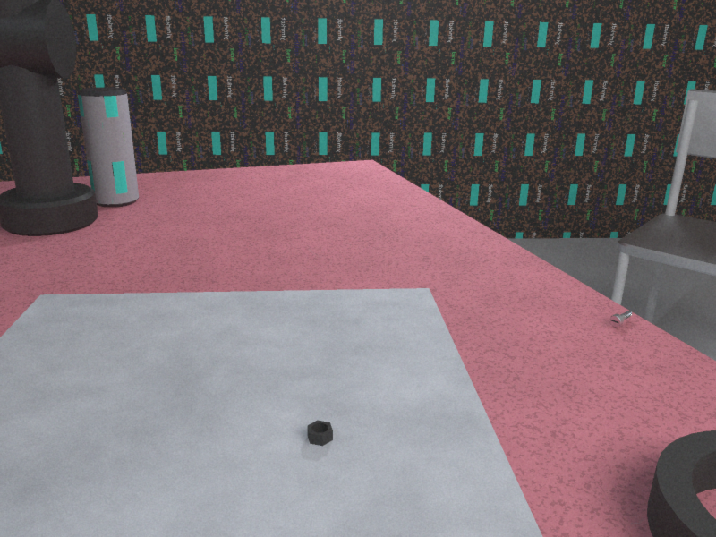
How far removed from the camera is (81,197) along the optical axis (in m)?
0.67

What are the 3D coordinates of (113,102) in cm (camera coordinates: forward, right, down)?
(71.4, -27.6, -18.7)

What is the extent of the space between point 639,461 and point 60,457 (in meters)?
0.30

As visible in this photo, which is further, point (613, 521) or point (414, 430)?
point (414, 430)

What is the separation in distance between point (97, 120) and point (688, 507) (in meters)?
0.68

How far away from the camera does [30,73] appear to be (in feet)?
2.02

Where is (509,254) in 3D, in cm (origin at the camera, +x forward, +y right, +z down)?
(62.7, 15.0, -1.4)

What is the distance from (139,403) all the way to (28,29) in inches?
16.15

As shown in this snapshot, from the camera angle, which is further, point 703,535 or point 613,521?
point 613,521

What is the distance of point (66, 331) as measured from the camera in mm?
461

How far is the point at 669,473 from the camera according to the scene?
0.956ft

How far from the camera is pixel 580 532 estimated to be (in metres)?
0.29

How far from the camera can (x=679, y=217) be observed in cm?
202.2

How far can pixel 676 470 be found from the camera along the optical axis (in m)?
0.29

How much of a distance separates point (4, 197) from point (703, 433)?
2.167ft

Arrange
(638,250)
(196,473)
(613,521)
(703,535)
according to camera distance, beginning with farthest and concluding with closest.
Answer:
(638,250) → (196,473) → (613,521) → (703,535)

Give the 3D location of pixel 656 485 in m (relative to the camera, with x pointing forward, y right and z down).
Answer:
(0.288, 0.136, 0.099)

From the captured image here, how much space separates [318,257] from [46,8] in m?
0.34

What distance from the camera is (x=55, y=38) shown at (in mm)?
613

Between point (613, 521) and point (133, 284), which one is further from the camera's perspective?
point (133, 284)

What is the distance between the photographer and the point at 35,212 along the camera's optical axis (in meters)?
0.64

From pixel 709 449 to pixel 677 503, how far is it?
4.9 centimetres

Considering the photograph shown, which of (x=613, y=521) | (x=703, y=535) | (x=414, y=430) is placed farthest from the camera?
(x=414, y=430)
